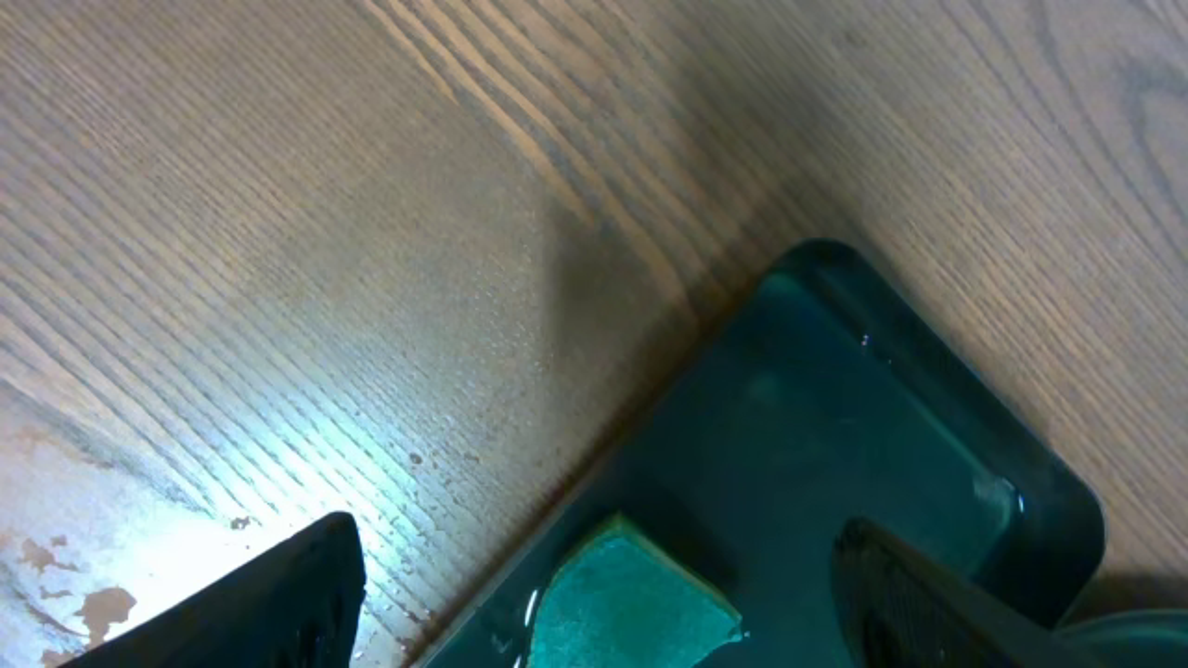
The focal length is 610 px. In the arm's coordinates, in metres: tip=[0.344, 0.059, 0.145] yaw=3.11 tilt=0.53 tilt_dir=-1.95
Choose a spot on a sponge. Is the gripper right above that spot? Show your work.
Sponge: at (633, 613)
Going straight down, the gripper lands at: (520, 431)
Gap right in the picture ≈ 0.041 m
Gap up in the picture ≈ -0.066 m
Picture right, in the arm's axes = (cos(yaw), sin(yaw)) = (cos(3.11), sin(3.11)) = (-1.000, 0.032)
Picture up, in the arm's axes = (-sin(yaw), cos(yaw)) = (-0.032, -1.000)
Move = gap right * picture right + gap up * picture up = 0.041 * (-1.000, 0.032) + (-0.066) * (-0.032, -1.000) = (-0.039, 0.067) m
New position = tip + move = (0.344, 0.059) + (-0.039, 0.067) = (0.305, 0.126) m
Distance to move = sqrt((-0.039)^2 + 0.067^2) = 0.078 m
Lined up (within 0.02 m)? 0.078 >= 0.02, so no
